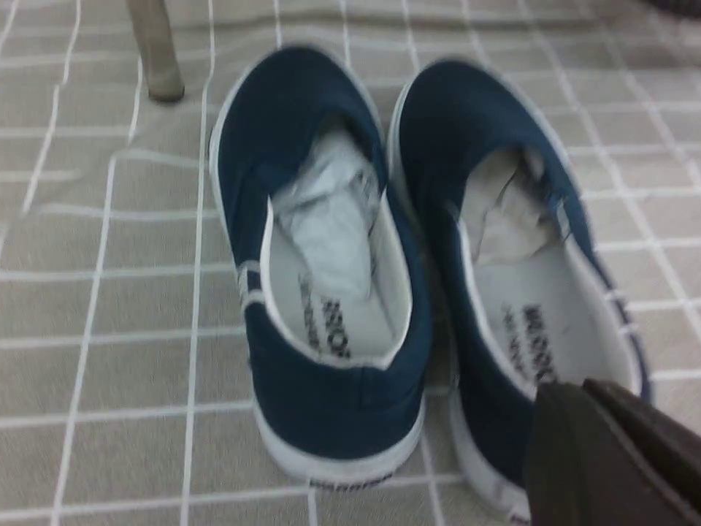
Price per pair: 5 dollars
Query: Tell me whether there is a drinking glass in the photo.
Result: No, there is no drinking glass in view.
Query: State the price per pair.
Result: 5 dollars
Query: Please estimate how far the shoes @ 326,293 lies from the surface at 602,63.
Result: ~291mm
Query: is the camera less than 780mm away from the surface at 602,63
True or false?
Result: true
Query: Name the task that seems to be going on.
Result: Handling a pair of shoes
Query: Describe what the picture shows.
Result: A pair of navy slip-on shoes with white trim, with pale stuffing in the toes, sits on a beige cloth with a white grid pattern, with a dark object at the lower right edge.
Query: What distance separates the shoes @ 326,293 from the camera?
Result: ~290mm
